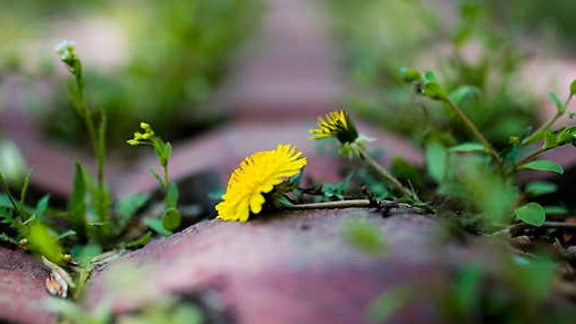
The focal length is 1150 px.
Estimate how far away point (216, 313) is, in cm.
35.8
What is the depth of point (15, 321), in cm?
37.2
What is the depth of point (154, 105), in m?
0.601
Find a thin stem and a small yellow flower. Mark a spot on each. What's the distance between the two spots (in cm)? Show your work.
Thin stem: at (355, 205), depth ≈ 41.6 cm
Small yellow flower: at (258, 180), depth ≈ 39.9 cm
Difference across the image ≈ 3.6 cm
Depth difference = 41.6 - 39.9 = 1.7 cm
Distance = √(difference across the image² + depth difference²) = √(3.6² + 1.7²) = 4.0 cm
